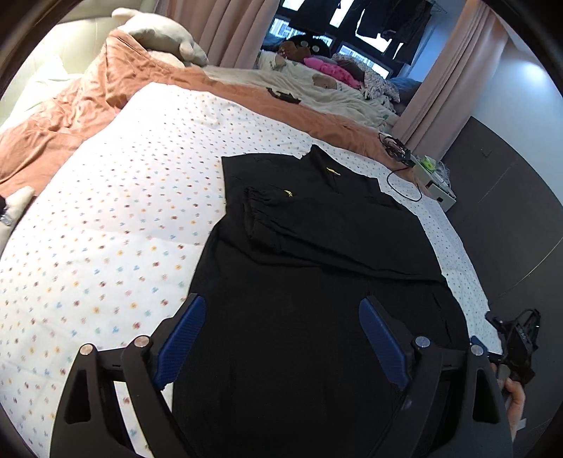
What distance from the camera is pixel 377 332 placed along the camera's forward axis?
0.084m

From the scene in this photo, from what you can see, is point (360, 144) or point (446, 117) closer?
point (360, 144)

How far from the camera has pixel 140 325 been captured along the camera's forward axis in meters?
0.189

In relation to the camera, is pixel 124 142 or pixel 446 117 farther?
pixel 446 117

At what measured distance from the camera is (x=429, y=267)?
0.421 m

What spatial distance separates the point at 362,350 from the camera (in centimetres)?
25.2

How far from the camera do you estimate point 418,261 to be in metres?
0.421

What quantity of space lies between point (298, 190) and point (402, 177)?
62.7cm

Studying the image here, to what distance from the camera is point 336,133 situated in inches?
26.60

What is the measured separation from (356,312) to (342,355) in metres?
0.076

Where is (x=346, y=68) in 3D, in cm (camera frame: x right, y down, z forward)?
(52.9, -134.9, 127.2)

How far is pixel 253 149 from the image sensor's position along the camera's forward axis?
527 millimetres

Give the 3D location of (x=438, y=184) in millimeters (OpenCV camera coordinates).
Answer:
(1236, -410, 1309)

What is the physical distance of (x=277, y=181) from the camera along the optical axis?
0.432m

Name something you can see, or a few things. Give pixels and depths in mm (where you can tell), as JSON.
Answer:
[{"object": "orange blanket", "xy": [87, 102]}, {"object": "plush toy", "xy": [162, 38]}, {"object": "black cable", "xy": [388, 181]}, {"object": "gathered cuff", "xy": [257, 208], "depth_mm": 331}, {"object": "small box", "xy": [444, 199], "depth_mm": 1353}, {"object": "large black garment", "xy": [316, 254], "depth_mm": 327}]

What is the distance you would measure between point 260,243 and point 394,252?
0.953ft

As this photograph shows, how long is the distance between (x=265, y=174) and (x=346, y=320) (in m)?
0.318

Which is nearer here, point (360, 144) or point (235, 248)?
point (235, 248)
